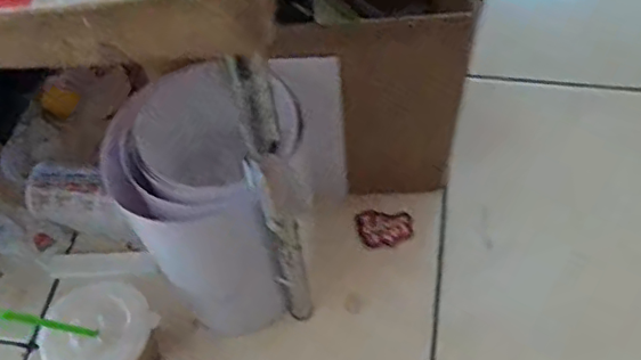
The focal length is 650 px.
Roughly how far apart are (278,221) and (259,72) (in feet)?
0.508

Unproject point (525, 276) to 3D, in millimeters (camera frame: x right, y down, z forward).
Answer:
(211, 100, 668)

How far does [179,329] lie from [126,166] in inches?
9.14

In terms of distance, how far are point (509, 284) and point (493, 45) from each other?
1.010 ft

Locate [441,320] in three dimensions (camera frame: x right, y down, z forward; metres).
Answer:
(0.122, 0.142, 0.651)

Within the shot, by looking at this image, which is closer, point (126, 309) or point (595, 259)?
point (126, 309)

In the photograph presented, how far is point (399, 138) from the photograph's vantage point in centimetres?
60.0

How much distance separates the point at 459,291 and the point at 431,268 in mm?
36

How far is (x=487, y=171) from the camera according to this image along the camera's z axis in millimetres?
698

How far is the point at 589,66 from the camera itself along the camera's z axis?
81.0cm

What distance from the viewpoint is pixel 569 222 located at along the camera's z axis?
67.7cm

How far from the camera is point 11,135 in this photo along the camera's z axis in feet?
2.607

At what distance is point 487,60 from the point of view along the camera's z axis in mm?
799

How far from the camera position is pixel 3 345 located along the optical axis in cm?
66.2

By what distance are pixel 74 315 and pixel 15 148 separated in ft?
1.011

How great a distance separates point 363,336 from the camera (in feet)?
2.121

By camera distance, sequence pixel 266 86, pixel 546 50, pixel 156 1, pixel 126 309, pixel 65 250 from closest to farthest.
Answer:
pixel 156 1
pixel 266 86
pixel 126 309
pixel 65 250
pixel 546 50

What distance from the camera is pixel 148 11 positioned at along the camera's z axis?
27.7 cm

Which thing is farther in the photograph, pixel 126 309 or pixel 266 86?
pixel 126 309

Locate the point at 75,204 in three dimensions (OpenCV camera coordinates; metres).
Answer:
(-0.257, 0.026, 0.680)

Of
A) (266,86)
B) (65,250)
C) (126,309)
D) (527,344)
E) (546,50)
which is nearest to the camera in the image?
(266,86)

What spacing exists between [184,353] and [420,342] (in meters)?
0.236
